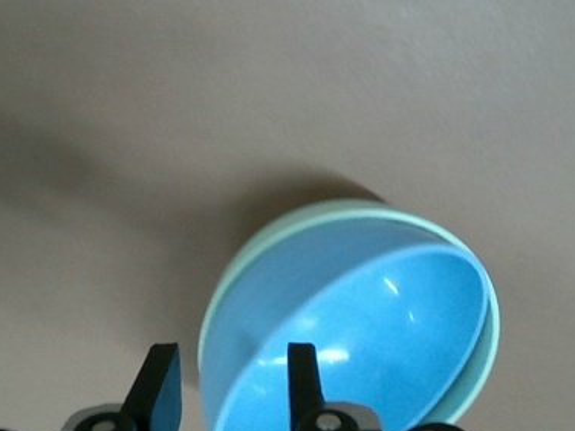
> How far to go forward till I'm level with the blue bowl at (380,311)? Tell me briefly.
About 11.1 cm along the axis.
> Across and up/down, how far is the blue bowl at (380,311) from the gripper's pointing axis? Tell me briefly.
Go 6.1 cm to the right and 2.1 cm down.
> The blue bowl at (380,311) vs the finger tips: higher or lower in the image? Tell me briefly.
In the image, the blue bowl at (380,311) appears higher than the finger tips.
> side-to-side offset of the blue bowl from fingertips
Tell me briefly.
About 6.1 cm to the right, I think.
